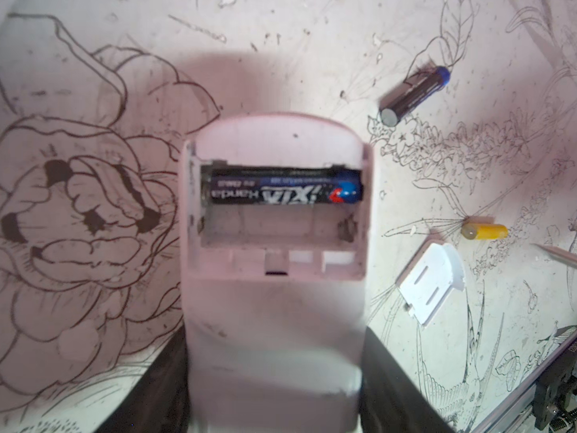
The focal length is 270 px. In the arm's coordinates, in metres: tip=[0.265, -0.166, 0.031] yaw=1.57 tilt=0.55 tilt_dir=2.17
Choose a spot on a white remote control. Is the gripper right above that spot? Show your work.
White remote control: at (275, 328)
Where the gripper would land: (271, 344)
Error right in the image ≈ -0.007 m
Error up in the image ≈ 0.018 m
Image right, in the arm's axes = (cos(yaw), sin(yaw)) = (cos(1.57), sin(1.57)) = (0.001, 1.000)
Image up, in the arm's axes = (-sin(yaw), cos(yaw)) = (-1.000, 0.001)
Move = error right · image right + error up · image up = -0.007 · (0.001, 1.000) + 0.018 · (-1.000, 0.001) = (-0.018, -0.007) m
Goal = tip + move = (0.265, -0.166) + (-0.018, -0.007) = (0.247, -0.173) m
Length of the move = √((-0.018)² + (-0.007)²) = 0.019 m
Lined up (within 0.02 m)? 0.019 < 0.02, so yes
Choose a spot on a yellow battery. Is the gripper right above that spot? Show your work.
Yellow battery: at (484, 231)
Where the gripper would land: (271, 344)
Error right in the image ≈ 0.169 m
Error up in the image ≈ 0.010 m
Image right, in the arm's axes = (cos(yaw), sin(yaw)) = (cos(1.57), sin(1.57)) = (0.001, 1.000)
Image up, in the arm's axes = (-sin(yaw), cos(yaw)) = (-1.000, 0.001)
Move = error right · image right + error up · image up = 0.169 · (0.001, 1.000) + 0.010 · (-1.000, 0.001) = (-0.010, 0.169) m
Goal = tip + move = (0.265, -0.166) + (-0.010, 0.169) = (0.255, 0.003) m
Length of the move = √((-0.010)² + 0.169²) = 0.169 m
Lined up (within 0.02 m)? 0.169 ≥ 0.02, so no
